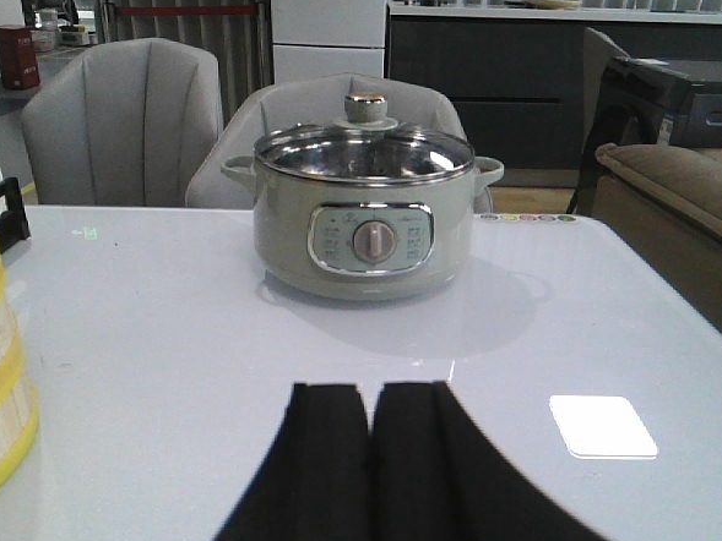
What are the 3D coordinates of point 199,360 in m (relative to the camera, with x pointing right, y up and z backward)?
(-0.142, -0.079, -0.534)

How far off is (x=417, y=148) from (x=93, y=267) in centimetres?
39.2

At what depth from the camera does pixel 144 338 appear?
1.853 ft

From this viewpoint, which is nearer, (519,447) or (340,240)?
(519,447)

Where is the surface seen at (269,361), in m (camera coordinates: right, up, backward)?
(-0.081, -0.081, -0.535)

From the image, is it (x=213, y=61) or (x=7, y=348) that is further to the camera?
(x=213, y=61)

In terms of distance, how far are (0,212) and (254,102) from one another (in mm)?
439

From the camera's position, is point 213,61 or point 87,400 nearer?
point 87,400

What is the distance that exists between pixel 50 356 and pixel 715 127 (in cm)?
177.8

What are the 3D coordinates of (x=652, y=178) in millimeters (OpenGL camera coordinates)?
(700, 222, -1453)

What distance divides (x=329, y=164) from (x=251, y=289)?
0.17 metres

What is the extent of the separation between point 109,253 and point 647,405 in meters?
0.60

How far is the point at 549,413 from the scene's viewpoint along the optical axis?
0.48 m

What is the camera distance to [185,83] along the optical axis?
4.669 ft

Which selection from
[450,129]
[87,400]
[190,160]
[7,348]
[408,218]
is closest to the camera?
[7,348]

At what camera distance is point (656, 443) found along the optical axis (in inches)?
17.69

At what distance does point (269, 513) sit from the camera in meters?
0.08

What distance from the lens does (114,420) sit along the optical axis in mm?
461

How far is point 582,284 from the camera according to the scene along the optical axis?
0.69 metres

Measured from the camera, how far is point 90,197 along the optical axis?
154.0cm

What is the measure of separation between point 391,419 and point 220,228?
0.74m

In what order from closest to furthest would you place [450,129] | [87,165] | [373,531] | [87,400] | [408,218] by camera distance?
1. [373,531]
2. [87,400]
3. [408,218]
4. [450,129]
5. [87,165]

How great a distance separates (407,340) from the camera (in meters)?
0.57
